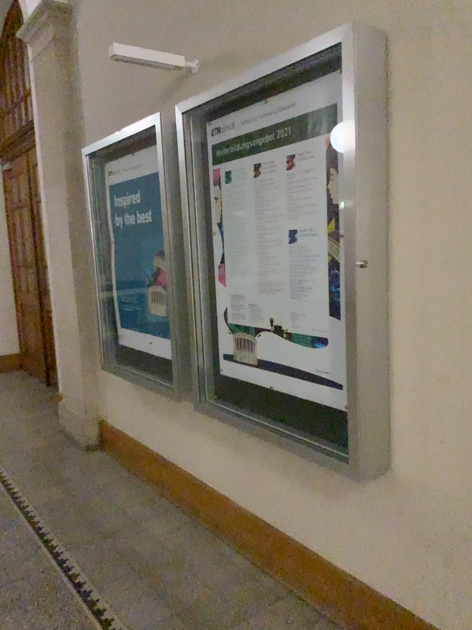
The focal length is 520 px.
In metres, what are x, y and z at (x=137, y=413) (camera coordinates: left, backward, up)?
(0.67, -3.59, -0.72)

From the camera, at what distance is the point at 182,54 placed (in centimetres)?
270

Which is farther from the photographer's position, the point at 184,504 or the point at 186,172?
the point at 184,504

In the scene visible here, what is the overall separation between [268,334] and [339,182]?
76cm

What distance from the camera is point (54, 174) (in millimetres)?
4156

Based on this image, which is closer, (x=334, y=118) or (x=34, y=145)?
(x=334, y=118)

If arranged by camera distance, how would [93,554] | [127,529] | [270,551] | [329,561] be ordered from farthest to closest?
[127,529]
[93,554]
[270,551]
[329,561]

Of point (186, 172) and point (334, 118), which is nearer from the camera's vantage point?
point (334, 118)

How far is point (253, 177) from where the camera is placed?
7.21ft

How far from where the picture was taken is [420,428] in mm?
1739

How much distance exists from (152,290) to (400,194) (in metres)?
1.56

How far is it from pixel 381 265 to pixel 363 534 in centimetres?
103

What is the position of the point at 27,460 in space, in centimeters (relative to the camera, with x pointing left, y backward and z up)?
(155, -390, -113)

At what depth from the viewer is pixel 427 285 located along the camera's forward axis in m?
1.66

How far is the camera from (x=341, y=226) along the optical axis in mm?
1704

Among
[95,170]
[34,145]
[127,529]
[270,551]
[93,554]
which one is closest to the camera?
[270,551]

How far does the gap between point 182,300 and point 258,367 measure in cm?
60

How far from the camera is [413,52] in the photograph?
1614 mm

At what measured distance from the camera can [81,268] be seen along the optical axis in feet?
13.1

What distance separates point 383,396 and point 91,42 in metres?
3.15

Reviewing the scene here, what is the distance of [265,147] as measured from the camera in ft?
6.95

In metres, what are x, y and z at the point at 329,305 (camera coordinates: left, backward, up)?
(-0.35, -1.92, 0.01)

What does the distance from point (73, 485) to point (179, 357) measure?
4.72ft
